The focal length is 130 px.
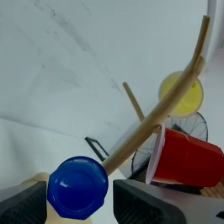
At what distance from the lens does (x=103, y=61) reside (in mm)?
416

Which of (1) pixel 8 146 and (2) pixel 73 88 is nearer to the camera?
(1) pixel 8 146

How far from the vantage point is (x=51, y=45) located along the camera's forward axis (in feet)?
0.851

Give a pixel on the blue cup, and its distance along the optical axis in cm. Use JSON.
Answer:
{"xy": [78, 187], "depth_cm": 8.4}

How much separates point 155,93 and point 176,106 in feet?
2.689

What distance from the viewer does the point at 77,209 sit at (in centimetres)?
7.9

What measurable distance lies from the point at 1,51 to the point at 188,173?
0.358m

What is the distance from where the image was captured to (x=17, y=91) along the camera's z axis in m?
0.254

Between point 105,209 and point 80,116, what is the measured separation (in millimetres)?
338

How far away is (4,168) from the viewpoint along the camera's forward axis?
0.157 m

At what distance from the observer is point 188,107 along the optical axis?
198 mm

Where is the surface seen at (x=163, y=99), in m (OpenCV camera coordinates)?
(0.068, -0.016, 0.170)

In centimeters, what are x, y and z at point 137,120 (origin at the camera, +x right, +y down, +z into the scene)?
(20.6, 6.9, 103.9)

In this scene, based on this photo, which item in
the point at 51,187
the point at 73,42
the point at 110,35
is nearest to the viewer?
the point at 51,187

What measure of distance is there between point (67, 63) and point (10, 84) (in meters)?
0.160

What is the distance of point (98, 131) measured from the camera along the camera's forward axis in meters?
0.679

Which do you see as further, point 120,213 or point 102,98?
point 102,98

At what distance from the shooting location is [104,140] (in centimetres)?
80.7
